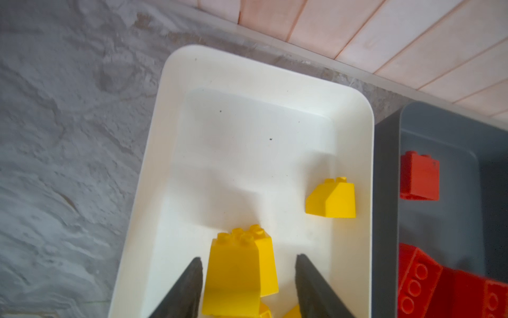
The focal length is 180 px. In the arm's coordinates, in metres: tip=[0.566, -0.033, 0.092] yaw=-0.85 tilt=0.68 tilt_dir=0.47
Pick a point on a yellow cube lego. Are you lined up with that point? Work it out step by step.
Yellow cube lego: at (262, 237)
Spot straight below the gripper: (231, 239)
Gap right in the picture ≈ 0.020 m
Gap up in the picture ≈ 0.006 m
Picture right, in the arm's axes = (cos(yaw), sin(yaw)) = (cos(-0.85), sin(-0.85)) = (0.660, -0.751)
Picture up, in the arm's axes = (-sin(yaw), cos(yaw)) = (0.751, 0.660)
Move = gap right × picture right + gap up × picture up = 0.020 × (0.660, -0.751) + 0.006 × (0.751, 0.660) = (0.018, -0.011) m
New position = tip + move = (0.566, -0.033) + (0.018, -0.011) = (0.584, -0.044) m
Distance to move = √(0.018² + (-0.011)²) = 0.021 m
Lined up (within 0.02 m)? 0.021 ≥ 0.02, so no
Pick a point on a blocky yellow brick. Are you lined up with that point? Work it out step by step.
Blocky yellow brick: at (330, 201)
Spot straight below the gripper: (231, 239)
Gap right in the picture ≈ 0.083 m
Gap up in the picture ≈ 0.031 m
Picture right, in the arm's axes = (cos(yaw), sin(yaw)) = (cos(-0.85), sin(-0.85)) = (0.660, -0.751)
Picture up, in the arm's axes = (-sin(yaw), cos(yaw)) = (0.751, 0.660)
Move = gap right × picture right + gap up × picture up = 0.083 × (0.660, -0.751) + 0.031 × (0.751, 0.660) = (0.078, -0.042) m
New position = tip + move = (0.566, -0.033) + (0.078, -0.042) = (0.644, -0.075) m
Distance to move = √(0.078² + (-0.042)²) = 0.089 m
Lined up (within 0.02 m)? 0.089 ≥ 0.02, so no
